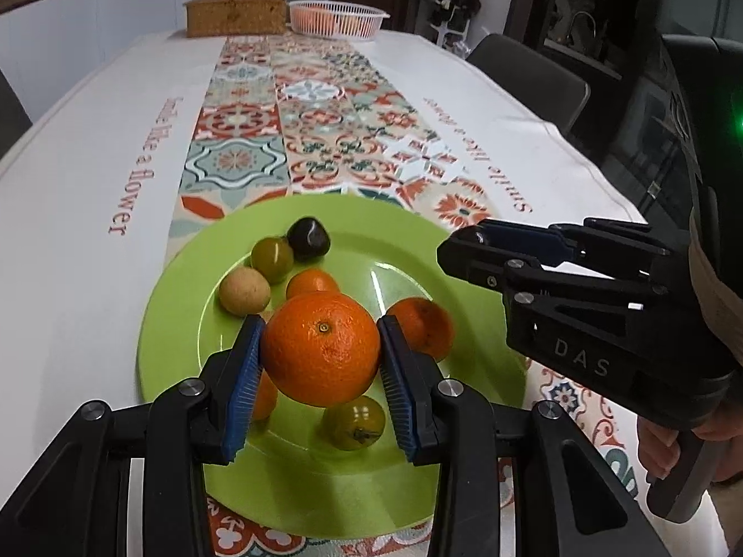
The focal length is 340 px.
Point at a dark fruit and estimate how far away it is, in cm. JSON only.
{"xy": [307, 236], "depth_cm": 20.7}
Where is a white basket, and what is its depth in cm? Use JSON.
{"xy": [328, 20], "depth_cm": 69.5}
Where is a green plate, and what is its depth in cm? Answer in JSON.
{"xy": [288, 482], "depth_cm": 12.0}
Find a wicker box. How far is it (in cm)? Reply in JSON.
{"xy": [229, 15], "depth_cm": 68.2}
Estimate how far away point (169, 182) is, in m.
0.28
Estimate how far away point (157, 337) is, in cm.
15.8
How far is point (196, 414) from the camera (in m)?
0.07
